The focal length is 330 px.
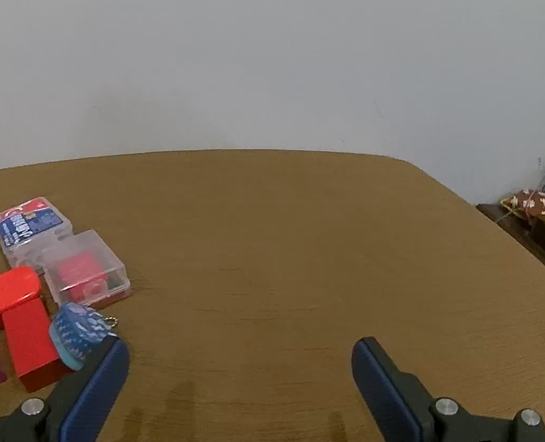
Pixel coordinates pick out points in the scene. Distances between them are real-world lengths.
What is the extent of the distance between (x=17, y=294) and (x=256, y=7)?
0.542 m

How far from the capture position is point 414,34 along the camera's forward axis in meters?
0.540

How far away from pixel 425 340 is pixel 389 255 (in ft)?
0.369

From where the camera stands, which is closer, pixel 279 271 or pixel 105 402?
pixel 105 402

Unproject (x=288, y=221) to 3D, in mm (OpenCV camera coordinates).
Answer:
(17, 0, 364)

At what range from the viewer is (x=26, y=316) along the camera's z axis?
0.172m

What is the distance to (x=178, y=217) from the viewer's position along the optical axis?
1.154 feet

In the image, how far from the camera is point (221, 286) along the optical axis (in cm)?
25.7

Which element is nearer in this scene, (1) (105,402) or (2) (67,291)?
(1) (105,402)

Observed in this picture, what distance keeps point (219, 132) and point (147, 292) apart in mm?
398

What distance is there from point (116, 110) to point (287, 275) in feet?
1.467

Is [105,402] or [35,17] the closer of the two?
[105,402]

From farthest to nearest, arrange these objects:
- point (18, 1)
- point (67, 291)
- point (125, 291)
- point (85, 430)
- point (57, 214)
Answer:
point (18, 1) → point (57, 214) → point (125, 291) → point (67, 291) → point (85, 430)

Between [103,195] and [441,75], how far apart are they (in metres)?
0.679

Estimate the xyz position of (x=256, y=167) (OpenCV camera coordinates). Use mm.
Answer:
(-24, -84, 514)

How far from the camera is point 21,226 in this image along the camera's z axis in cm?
23.7

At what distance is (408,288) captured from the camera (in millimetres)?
274

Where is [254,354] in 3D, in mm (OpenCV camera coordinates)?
(-10, 86, 199)

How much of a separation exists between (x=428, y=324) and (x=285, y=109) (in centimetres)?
45.5

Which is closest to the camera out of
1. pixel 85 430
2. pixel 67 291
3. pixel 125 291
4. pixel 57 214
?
pixel 85 430

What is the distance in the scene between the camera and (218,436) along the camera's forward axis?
14.5 centimetres

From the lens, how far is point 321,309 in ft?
0.792

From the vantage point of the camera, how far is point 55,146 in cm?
51.6
